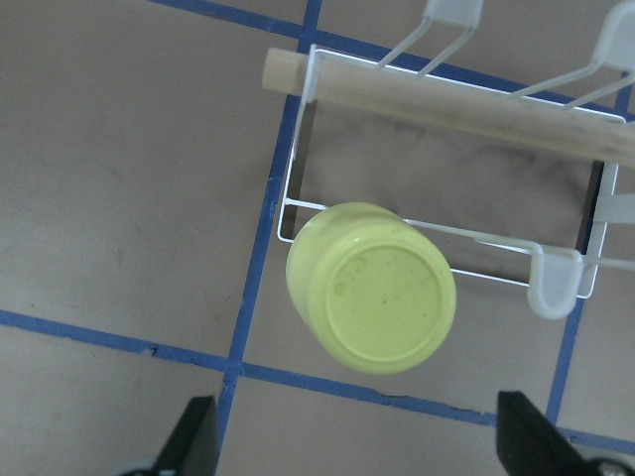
Prompt: Calculate the gripper-frame translation, excluding approach, that aligns the gripper with the yellow cup. Use metres.
Response: Right by 0.007 m, up by 0.039 m.

Prompt: Approach-axis distance from fingertips to the yellow cup, please. Use metres.
Response: Approx. 0.014 m.

